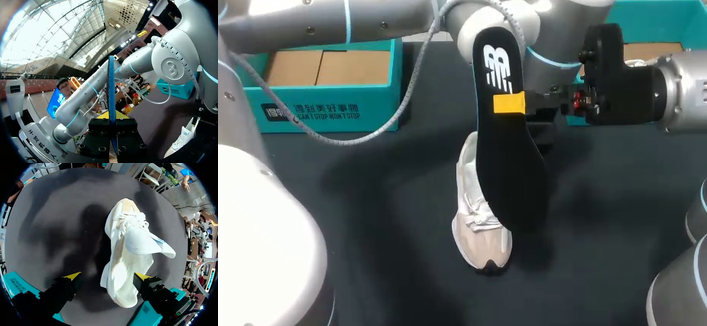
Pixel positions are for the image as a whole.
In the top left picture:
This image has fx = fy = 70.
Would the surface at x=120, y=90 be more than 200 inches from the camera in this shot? Nope
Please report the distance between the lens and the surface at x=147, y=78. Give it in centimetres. 333.3 centimetres
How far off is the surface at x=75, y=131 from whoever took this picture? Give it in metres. 0.276 metres
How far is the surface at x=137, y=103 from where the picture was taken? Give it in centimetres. 209.3 centimetres
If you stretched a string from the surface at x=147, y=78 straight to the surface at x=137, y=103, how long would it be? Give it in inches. 72.3 inches
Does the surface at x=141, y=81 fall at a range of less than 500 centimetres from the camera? Yep
